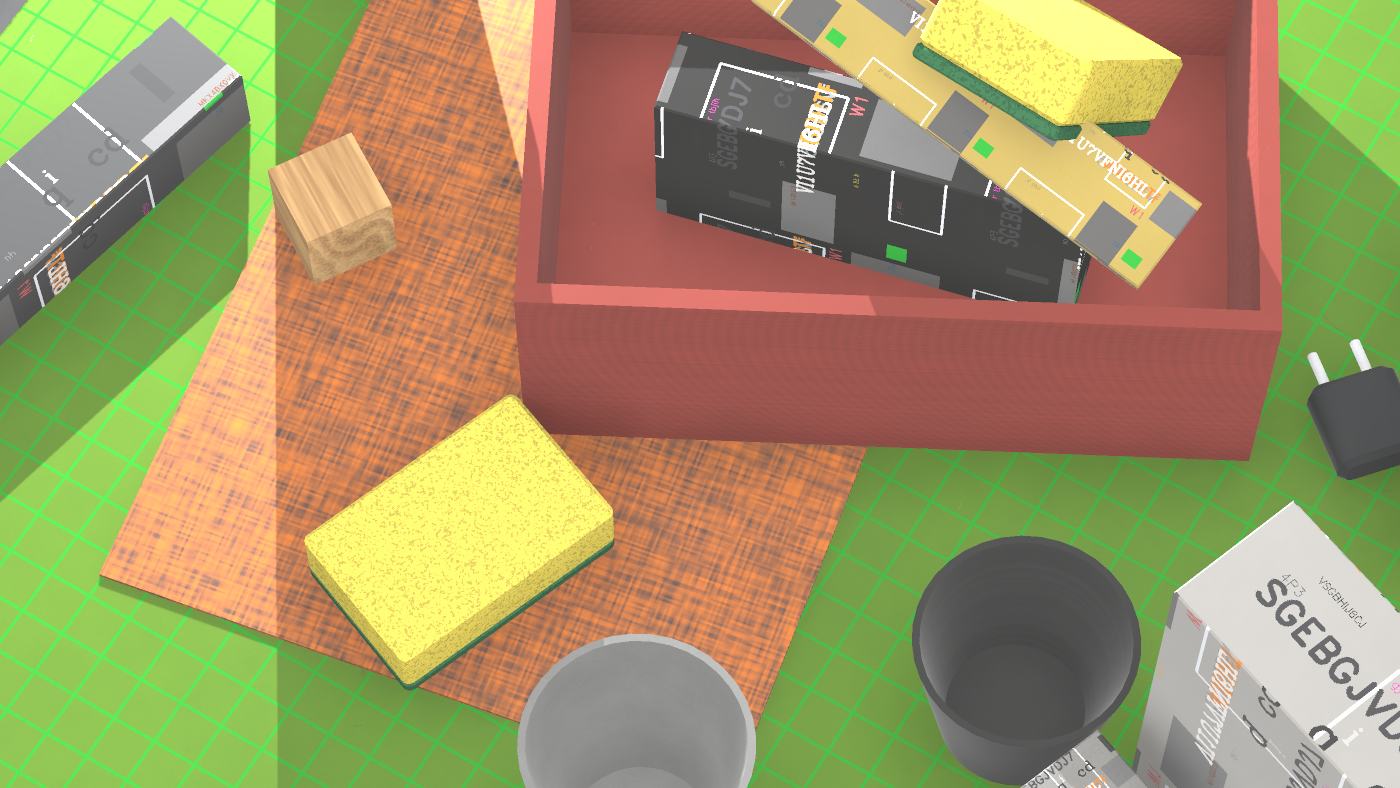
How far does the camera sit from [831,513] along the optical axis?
182.9 cm

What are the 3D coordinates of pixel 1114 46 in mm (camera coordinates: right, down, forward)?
(164, -138, 1762)

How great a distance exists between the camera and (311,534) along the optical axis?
5.867 feet

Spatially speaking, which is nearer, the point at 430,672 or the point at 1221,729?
the point at 1221,729

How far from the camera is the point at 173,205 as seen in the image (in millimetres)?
1894

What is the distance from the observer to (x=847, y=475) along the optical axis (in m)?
1.836

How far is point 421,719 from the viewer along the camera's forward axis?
5.877 ft

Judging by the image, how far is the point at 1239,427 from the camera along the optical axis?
1.810 metres

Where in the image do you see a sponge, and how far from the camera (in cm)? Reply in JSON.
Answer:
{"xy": [460, 541], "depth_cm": 178.6}

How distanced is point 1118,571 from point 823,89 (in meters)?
0.231

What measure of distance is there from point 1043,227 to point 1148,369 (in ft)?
0.247

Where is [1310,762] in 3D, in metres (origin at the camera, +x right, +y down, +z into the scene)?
(0.218, 0.132, 1.589)

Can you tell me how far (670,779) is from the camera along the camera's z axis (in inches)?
69.82

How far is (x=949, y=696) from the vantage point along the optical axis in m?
1.791

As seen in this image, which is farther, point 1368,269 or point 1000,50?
point 1368,269

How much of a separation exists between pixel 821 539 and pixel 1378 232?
0.278m

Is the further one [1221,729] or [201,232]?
[201,232]

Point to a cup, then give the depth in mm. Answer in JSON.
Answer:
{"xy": [1023, 653], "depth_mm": 1799}

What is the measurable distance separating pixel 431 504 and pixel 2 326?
0.206m
